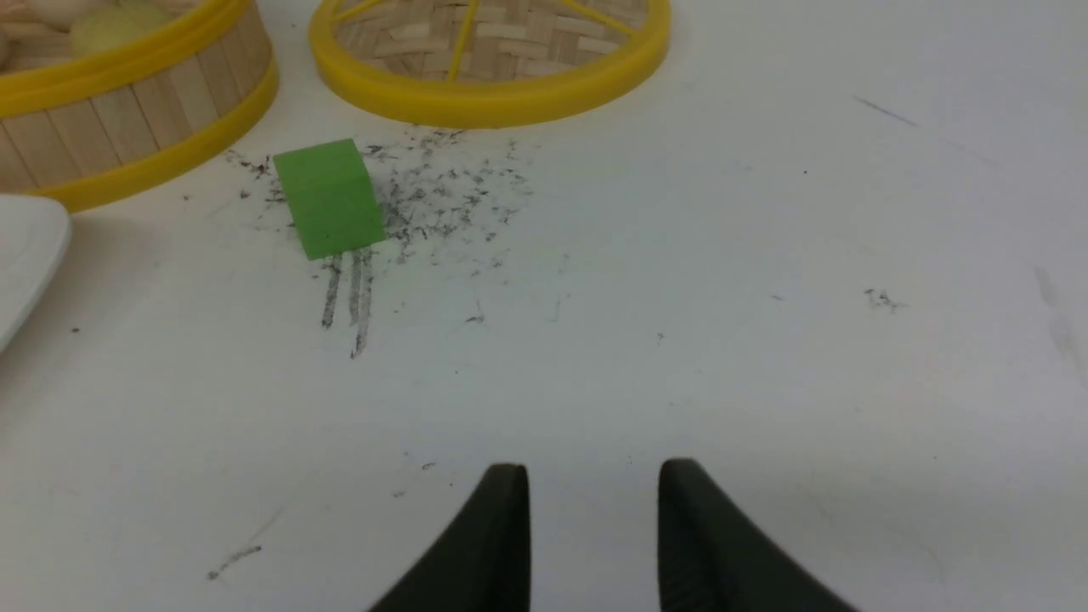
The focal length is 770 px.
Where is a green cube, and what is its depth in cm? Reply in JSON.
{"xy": [326, 185], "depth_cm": 31.7}
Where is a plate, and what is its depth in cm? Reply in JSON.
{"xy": [36, 223], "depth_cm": 32.2}
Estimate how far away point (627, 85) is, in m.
0.431
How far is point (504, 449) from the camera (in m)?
0.260
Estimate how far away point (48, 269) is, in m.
0.298
